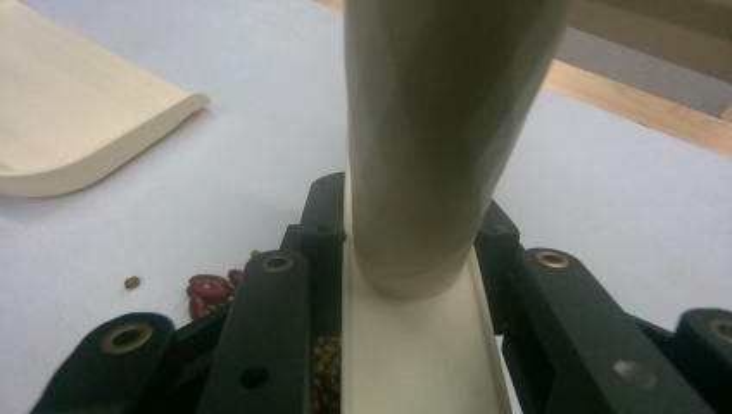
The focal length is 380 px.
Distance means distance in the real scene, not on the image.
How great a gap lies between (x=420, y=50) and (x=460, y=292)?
2.04 inches

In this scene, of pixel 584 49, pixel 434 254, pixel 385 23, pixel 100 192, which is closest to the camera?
pixel 385 23

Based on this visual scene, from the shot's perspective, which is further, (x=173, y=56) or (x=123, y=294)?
(x=173, y=56)

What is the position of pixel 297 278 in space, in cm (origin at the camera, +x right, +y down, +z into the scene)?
(-1.3, 1.3, 7.0)

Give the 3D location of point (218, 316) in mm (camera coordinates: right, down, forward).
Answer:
(-27, 21, 70)

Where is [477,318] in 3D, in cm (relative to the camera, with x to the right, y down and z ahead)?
(2.2, 2.2, 7.5)

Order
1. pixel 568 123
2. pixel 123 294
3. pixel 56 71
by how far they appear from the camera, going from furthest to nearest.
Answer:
pixel 568 123, pixel 56 71, pixel 123 294

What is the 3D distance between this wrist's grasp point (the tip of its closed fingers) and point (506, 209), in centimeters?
11.6

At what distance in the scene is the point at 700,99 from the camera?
1744mm

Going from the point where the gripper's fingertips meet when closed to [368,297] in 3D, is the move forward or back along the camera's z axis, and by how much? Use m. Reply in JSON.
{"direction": "back", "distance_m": 0.034}

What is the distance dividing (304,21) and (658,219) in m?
0.282

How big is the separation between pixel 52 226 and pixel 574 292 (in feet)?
0.638

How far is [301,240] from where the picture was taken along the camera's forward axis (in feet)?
0.272

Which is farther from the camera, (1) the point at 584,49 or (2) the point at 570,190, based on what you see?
(1) the point at 584,49

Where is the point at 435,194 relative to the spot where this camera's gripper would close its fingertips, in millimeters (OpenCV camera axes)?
(3, -9, -51)

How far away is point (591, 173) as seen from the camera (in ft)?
0.776

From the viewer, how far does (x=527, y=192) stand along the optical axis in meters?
0.217

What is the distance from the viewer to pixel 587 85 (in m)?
0.347

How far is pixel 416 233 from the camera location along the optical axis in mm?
68

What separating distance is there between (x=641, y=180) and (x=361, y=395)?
25.5 centimetres

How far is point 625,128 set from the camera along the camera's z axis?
0.901ft

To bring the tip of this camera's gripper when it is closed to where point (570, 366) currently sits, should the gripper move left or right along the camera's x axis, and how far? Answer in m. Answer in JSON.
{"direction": "right", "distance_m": 0.021}

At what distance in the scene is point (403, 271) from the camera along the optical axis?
2.96 inches

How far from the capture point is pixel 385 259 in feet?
0.246

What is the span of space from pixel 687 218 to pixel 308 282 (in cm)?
25.8

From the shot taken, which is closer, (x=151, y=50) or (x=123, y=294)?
(x=123, y=294)

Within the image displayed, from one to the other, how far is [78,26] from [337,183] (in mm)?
258
